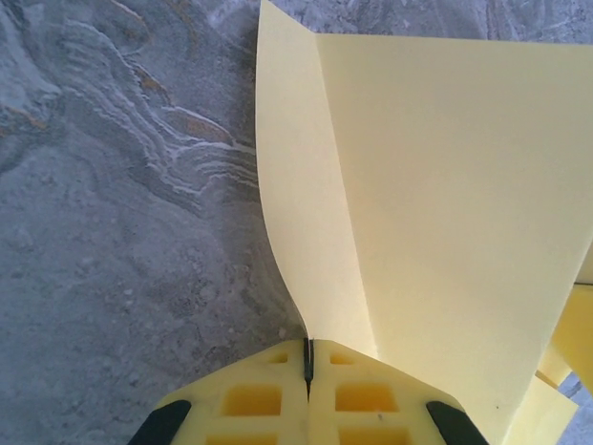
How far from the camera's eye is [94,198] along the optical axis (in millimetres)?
78

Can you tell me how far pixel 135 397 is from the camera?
0.08 meters

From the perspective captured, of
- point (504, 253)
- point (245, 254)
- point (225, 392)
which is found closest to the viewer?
point (225, 392)

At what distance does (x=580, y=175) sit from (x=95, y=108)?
5.38 inches

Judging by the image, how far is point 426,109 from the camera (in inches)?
4.24

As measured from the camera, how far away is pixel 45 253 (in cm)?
7.4

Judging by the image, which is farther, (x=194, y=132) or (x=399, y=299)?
(x=399, y=299)

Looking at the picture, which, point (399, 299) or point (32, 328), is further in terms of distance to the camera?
point (399, 299)

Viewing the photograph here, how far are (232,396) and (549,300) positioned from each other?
0.11m

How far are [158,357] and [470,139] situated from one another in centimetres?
10.4

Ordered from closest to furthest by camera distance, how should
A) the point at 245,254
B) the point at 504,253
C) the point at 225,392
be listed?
1. the point at 225,392
2. the point at 245,254
3. the point at 504,253

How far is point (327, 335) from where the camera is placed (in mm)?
106

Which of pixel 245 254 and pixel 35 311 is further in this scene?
pixel 245 254

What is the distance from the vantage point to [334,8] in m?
0.10

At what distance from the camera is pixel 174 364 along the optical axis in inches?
3.47

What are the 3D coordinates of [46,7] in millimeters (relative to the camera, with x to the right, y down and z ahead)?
(-48, -41, 72)

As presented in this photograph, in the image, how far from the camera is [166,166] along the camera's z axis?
0.278 ft

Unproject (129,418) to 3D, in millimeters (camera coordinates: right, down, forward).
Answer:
(-37, 44, 84)

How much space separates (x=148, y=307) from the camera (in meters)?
0.09

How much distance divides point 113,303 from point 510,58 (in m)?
0.13

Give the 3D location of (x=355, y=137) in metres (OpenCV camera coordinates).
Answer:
(0.017, -0.024, 0.106)

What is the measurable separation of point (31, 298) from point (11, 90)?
0.131 ft

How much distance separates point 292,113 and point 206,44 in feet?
0.09
